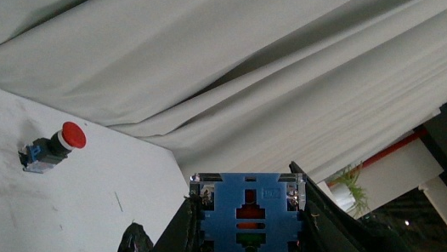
### How far off is the red button near (52, 147) from whoever took this picture in cm? Return JSON.
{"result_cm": 41.4}

### For a two-finger grasp, how wide is the red button near (52, 147) in cm? Return JSON.
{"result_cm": 3.5}

### Give an estimate of the overall length of the red button near (52, 147). [cm] Return JSON.
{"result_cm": 8.4}

